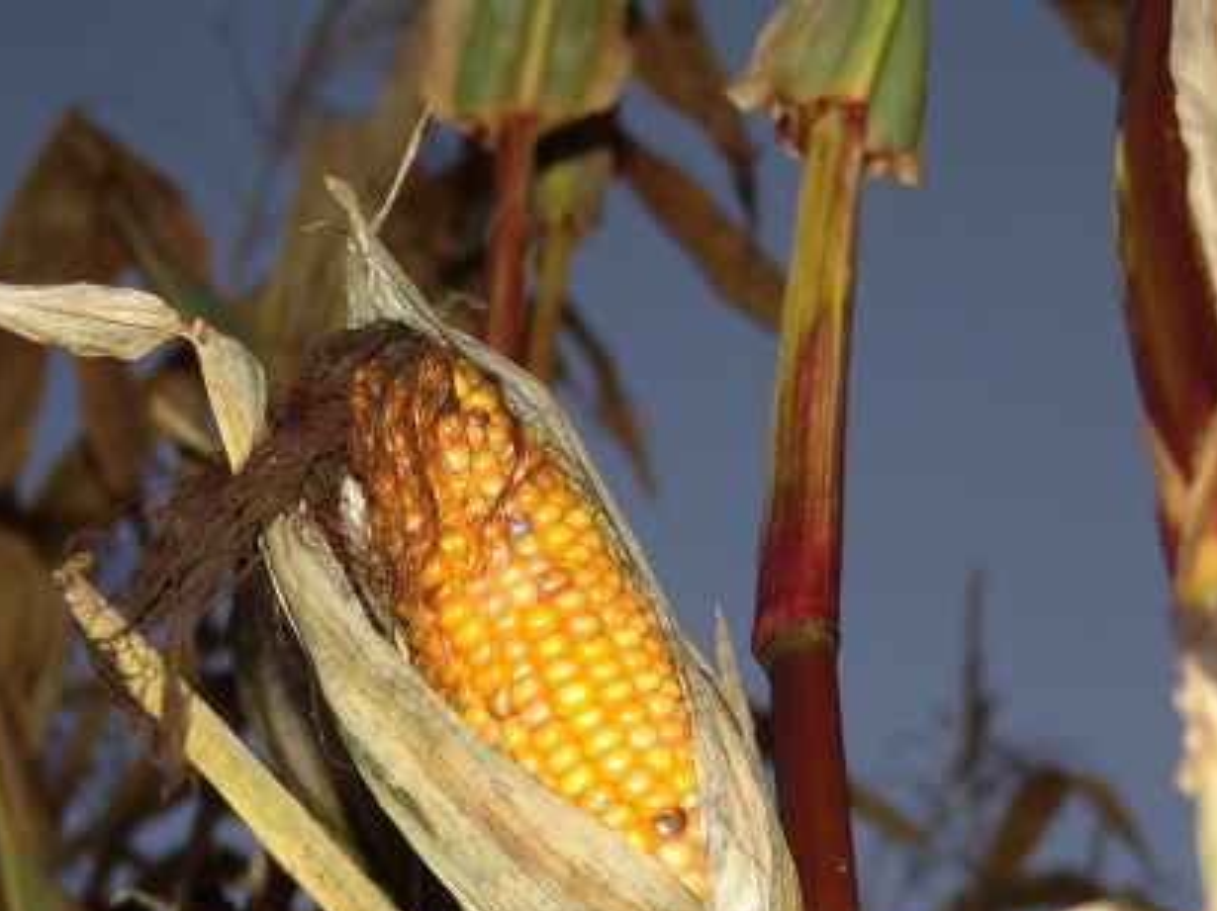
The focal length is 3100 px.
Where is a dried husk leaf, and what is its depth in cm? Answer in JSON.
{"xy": [22, 532], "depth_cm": 134.2}
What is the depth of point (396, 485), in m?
0.723
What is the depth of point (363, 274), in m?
0.764
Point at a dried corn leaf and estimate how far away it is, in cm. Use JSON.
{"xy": [488, 796], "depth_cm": 65.8}
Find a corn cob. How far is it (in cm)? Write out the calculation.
Location: (520, 600)
Edge pixels: (372, 357), (699, 897)
Size in the image = sqrt((699 - 372)**2 + (897 - 357)**2) = 631 px
Physical size ~ 14.2 cm
Depth = focal length * physical size / size in the image = 3100 * 14.2 / 631 = 69.8 cm
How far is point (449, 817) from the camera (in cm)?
66.2
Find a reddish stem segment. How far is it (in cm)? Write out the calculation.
Location: (509, 232)
Edge pixels: (503, 354), (517, 114)
Size in the image = sqrt((517 - 503)**2 + (354 - 114)**2) = 240 px
Physical size ~ 8.0 cm
Depth = focal length * physical size / size in the image = 3100 * 8.0 / 240 = 103.3 cm
